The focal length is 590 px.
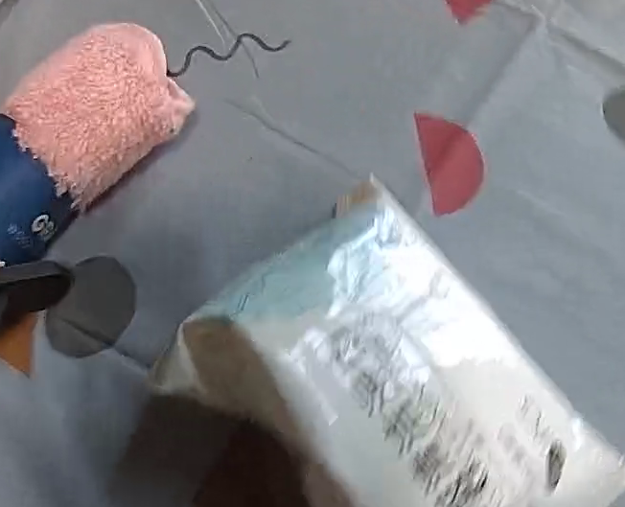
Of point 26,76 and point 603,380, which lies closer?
point 603,380

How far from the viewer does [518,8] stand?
213 millimetres

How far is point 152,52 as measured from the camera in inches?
6.45

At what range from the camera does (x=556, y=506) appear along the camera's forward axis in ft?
0.383

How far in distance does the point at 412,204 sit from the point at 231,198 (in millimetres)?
53

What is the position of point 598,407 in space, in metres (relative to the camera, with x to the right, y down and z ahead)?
(0.082, 0.042, 0.150)

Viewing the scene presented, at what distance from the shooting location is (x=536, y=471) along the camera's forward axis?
11.6 centimetres

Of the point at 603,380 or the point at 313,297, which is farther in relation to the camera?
the point at 603,380

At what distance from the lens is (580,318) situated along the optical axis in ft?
0.529

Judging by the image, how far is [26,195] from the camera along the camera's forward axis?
150 mm

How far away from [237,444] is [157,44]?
0.117 m

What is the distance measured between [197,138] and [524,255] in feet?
0.352

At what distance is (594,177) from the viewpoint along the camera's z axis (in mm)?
182

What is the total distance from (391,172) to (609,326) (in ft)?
0.266

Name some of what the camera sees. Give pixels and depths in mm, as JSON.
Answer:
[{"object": "white plastic tissue pack", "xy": [387, 415], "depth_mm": 114}]

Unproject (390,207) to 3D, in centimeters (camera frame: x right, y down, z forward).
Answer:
(1.8, -1.1, 14.0)

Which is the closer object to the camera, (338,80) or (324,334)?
(324,334)

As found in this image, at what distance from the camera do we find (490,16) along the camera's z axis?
0.210m
